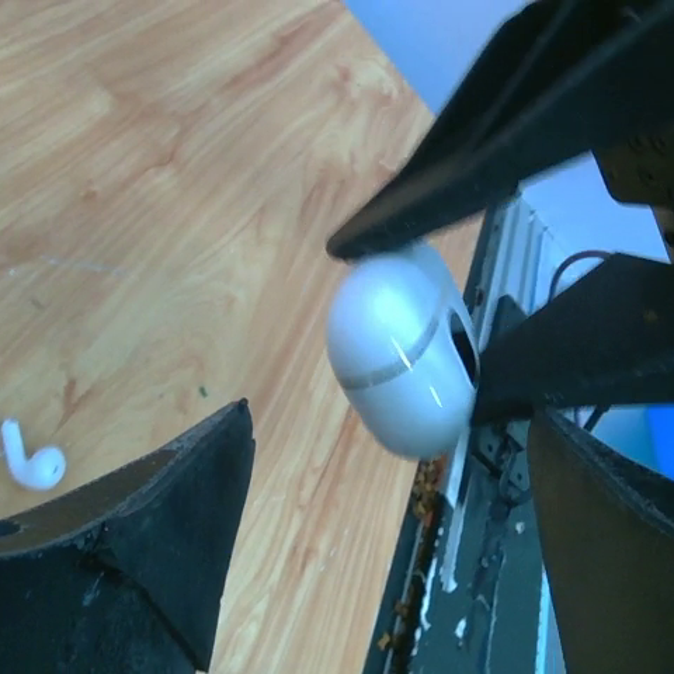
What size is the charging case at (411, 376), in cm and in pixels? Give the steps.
Real size ~ 4.6 cm
Edge pixels: (371, 257), (438, 455)
Size in the image = sqrt((438 - 371)**2 + (455 - 257)**2) = 209 px
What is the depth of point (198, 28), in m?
0.43
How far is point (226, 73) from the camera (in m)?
0.43
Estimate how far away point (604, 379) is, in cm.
13.9
